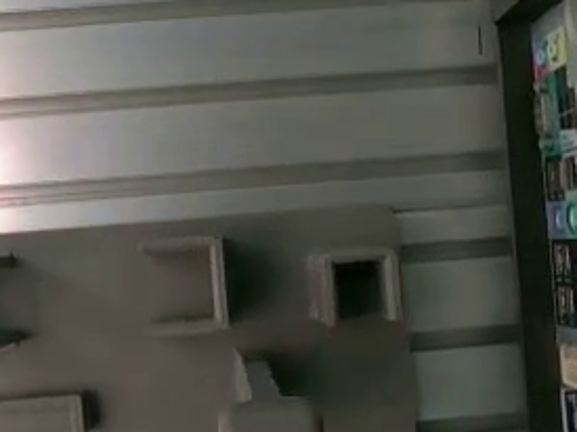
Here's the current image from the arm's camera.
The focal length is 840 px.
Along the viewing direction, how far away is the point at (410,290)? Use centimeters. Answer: It's roughly 37.9 cm from the lens.
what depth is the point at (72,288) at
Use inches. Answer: 14.3 in.
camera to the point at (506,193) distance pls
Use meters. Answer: 0.383 m, roughly.
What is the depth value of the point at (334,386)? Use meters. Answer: It's roughly 0.369 m from the lens.
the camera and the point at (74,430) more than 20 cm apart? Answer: yes
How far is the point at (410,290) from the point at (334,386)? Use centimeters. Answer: Roughly 5.5 cm in a straight line.
